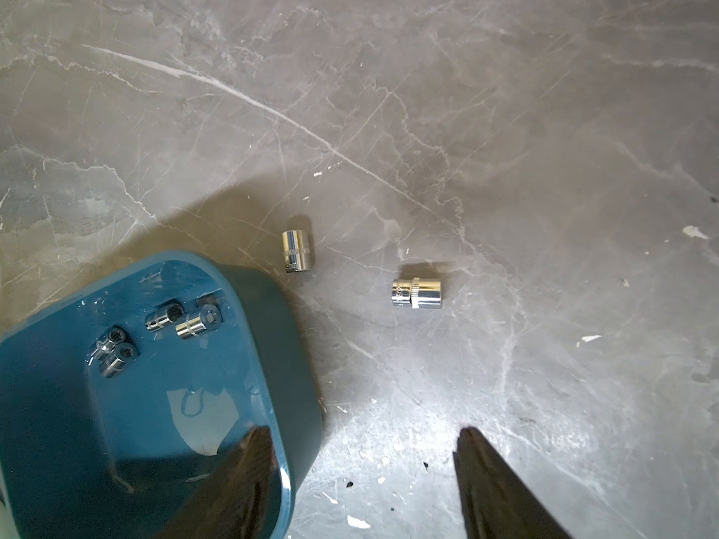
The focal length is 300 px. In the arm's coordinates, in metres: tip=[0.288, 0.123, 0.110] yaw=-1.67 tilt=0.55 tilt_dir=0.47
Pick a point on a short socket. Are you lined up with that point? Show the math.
Short socket: at (416, 293)
Where the gripper would land: (407, 353)
Gap right in the picture ≈ 0.007 m
Gap up in the picture ≈ 0.038 m
Picture right, in the arm's axes = (cos(yaw), sin(yaw)) = (cos(-1.67), sin(-1.67)) = (-0.099, -0.995)
Picture up, in the arm's axes = (-sin(yaw), cos(yaw)) = (0.995, -0.099)
Move = gap right · picture right + gap up · picture up = 0.007 · (-0.099, -0.995) + 0.038 · (0.995, -0.099) = (0.037, -0.011) m
Target = tip + move = (0.288, 0.123) + (0.037, -0.011) = (0.325, 0.112) m
Length of the move = √(0.037² + (-0.011)²) = 0.039 m
Lined up (within 0.02 m)? 0.039 ≥ 0.02, so no
